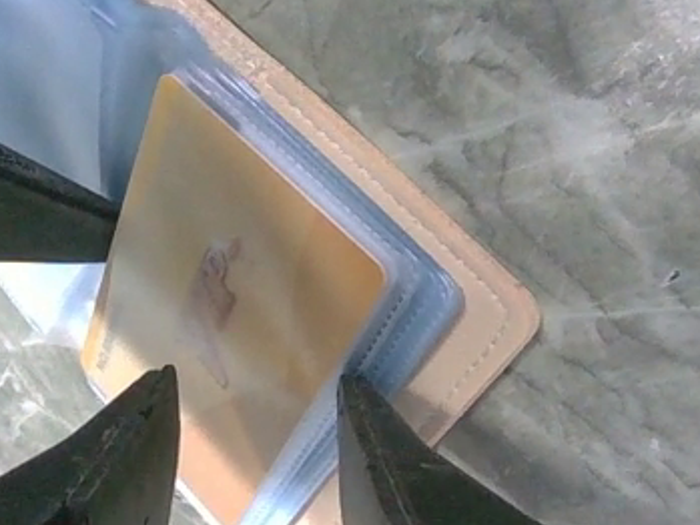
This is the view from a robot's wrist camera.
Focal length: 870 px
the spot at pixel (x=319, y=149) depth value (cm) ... 14.1
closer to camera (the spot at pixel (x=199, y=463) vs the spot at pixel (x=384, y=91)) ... spot at pixel (x=384, y=91)
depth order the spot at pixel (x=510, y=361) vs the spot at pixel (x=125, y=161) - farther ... spot at pixel (x=125, y=161)
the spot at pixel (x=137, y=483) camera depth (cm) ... 10.4
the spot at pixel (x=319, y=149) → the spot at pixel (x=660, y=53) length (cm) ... 5.5
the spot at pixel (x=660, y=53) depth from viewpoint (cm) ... 10.5
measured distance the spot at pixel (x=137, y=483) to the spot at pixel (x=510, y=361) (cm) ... 6.0
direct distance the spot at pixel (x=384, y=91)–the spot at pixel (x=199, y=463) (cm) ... 9.4
